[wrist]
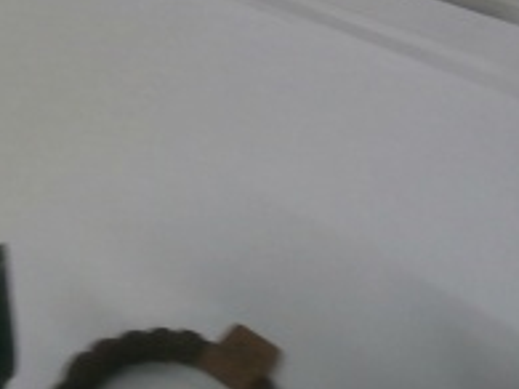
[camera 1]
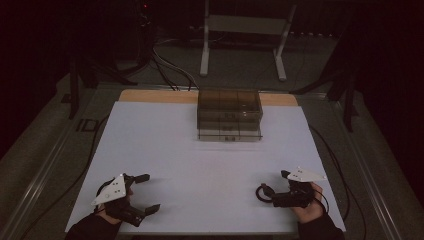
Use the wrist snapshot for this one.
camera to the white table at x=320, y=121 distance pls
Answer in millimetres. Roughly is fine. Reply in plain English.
Looking through the camera, the white table at x=320, y=121 is about 200 millimeters away.
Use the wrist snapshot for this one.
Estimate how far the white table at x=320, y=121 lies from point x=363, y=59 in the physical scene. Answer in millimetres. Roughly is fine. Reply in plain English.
From point x=363, y=59 to the white table at x=320, y=121 it is 36 millimeters.
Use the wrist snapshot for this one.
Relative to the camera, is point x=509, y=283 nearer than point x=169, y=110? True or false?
true
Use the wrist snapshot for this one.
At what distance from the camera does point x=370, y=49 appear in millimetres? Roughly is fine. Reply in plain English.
The range from the camera to point x=370, y=49 is 224 millimeters.
